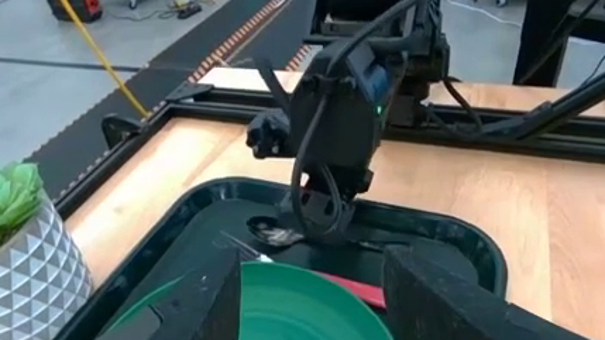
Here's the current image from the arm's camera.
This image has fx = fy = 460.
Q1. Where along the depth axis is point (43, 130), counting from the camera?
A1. 2455 millimeters

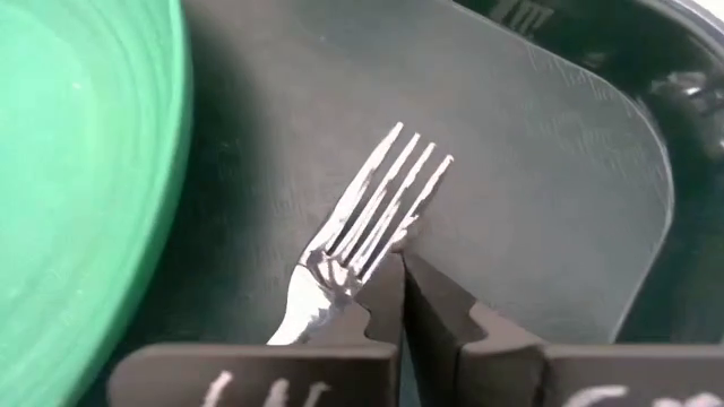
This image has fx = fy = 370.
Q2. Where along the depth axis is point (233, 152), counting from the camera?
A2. 124 millimeters

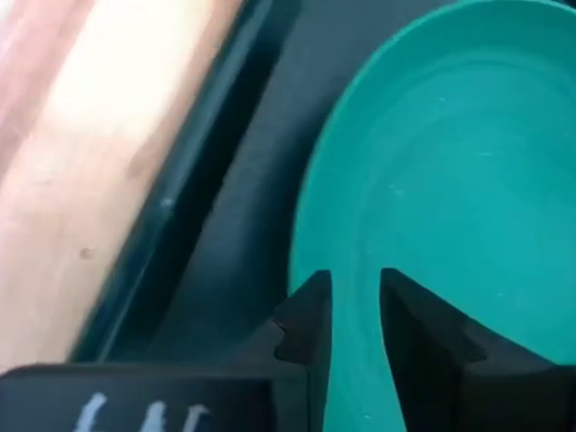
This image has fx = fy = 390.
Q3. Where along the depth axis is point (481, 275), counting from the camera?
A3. 177 millimeters

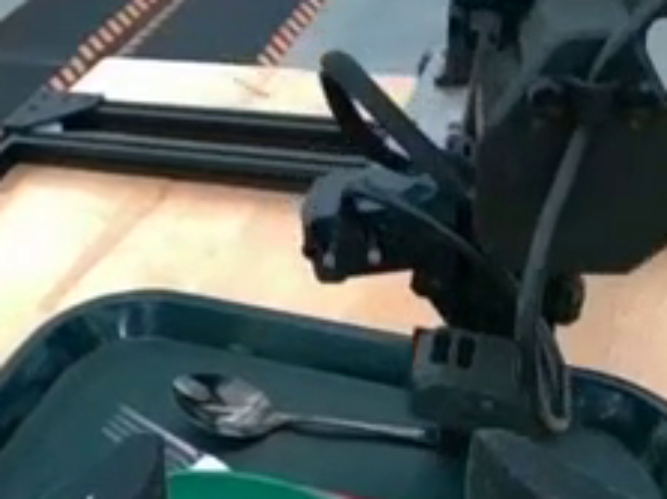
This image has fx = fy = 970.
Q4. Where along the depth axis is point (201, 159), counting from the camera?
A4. 686 millimeters

